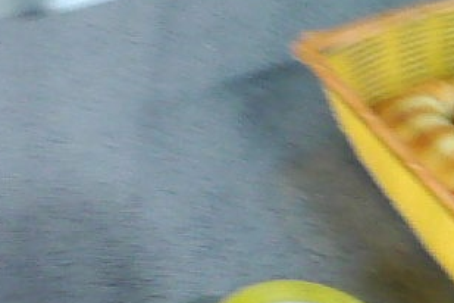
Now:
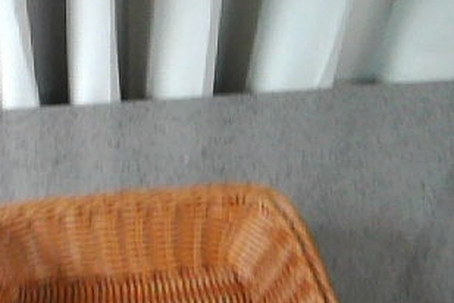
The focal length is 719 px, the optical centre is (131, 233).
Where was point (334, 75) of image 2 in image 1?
out of view
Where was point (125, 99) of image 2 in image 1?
out of view
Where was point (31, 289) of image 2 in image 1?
out of view
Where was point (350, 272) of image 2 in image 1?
[36, 271]
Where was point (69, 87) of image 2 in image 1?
out of view
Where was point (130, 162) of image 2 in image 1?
out of view
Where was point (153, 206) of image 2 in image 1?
out of view
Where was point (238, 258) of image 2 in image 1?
out of view
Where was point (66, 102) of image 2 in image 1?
out of view
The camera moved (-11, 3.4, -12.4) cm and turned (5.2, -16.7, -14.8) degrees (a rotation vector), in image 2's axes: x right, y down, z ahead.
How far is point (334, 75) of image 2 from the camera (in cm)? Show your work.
In image 1: out of view, so can't triangulate
Estimated depth ≈ 72.6 cm
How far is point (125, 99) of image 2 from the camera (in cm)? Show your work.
In image 1: out of view, so can't triangulate
Estimated depth ≈ 74.0 cm
